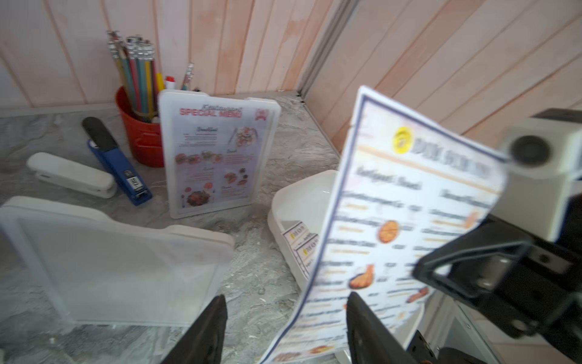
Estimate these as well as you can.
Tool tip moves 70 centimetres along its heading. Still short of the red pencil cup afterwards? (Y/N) N.
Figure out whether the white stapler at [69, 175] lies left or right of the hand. Left.
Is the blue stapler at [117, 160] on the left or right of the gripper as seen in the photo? Left.
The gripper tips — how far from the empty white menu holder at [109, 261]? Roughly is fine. About 18 centimetres.
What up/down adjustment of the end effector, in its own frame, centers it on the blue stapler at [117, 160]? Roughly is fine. Down by 3 centimetres.
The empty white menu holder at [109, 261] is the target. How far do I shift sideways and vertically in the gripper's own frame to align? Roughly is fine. Left by 16 centimetres / down by 5 centimetres.
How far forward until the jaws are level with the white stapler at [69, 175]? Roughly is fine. About 22 centimetres.
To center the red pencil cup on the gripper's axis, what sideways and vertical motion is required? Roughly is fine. Left by 24 centimetres / up by 0 centimetres.
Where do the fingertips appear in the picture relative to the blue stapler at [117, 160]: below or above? Below.
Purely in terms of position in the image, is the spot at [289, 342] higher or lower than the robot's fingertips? Lower.
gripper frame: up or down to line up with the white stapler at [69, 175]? Down.
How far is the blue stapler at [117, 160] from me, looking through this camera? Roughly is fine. About 34 centimetres.
